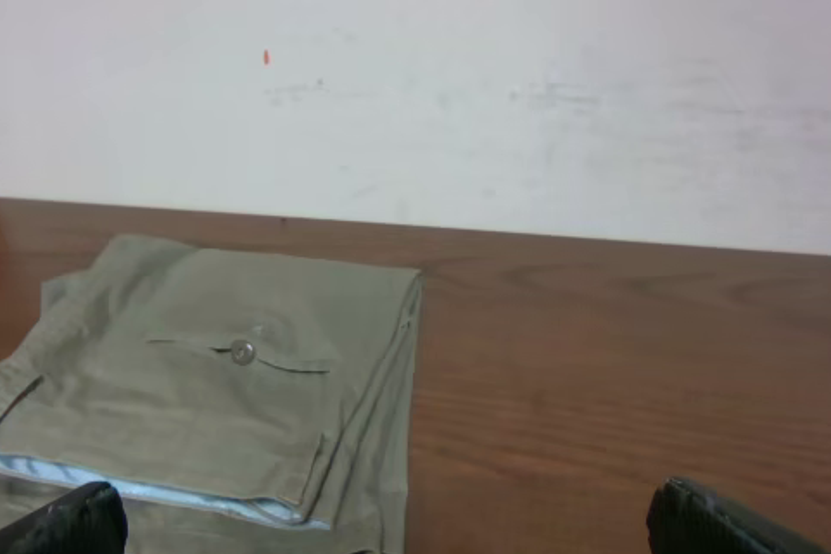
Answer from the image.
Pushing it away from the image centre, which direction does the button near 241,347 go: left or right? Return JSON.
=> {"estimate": "left"}
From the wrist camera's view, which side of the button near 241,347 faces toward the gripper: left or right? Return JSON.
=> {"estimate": "right"}
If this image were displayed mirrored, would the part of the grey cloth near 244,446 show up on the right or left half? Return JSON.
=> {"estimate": "right"}
